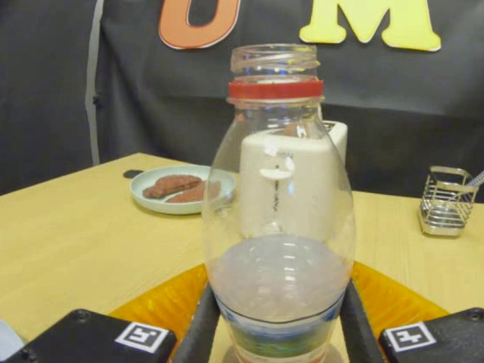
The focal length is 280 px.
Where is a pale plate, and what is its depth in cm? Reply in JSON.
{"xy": [145, 179], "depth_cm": 54.0}
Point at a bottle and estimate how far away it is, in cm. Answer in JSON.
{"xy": [280, 208], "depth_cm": 9.2}
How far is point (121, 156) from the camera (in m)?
0.930
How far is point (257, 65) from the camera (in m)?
0.091
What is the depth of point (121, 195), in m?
0.515
